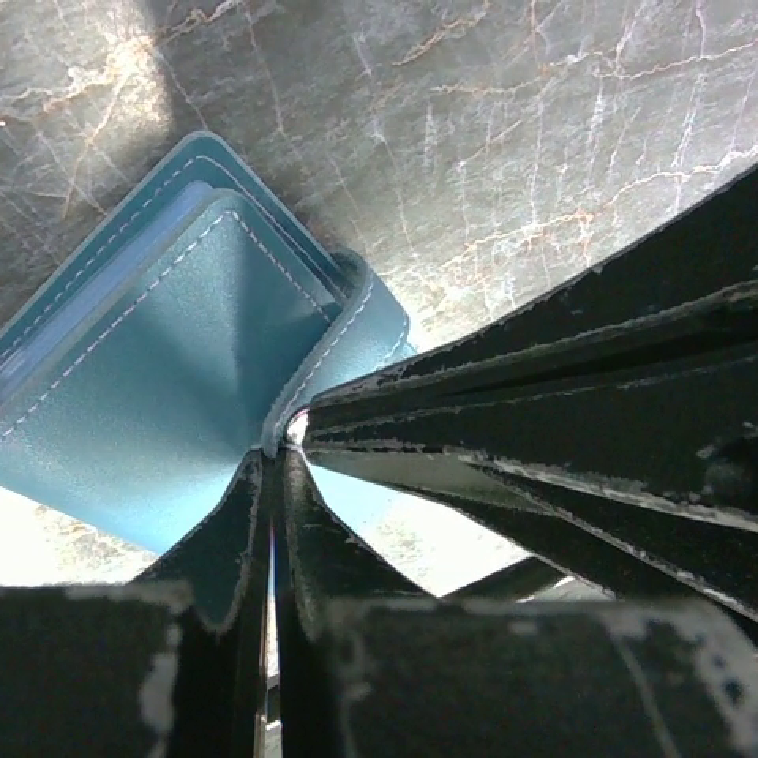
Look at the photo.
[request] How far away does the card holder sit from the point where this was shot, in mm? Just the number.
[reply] 120
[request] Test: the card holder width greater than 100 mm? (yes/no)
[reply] no
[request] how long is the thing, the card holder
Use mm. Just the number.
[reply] 73
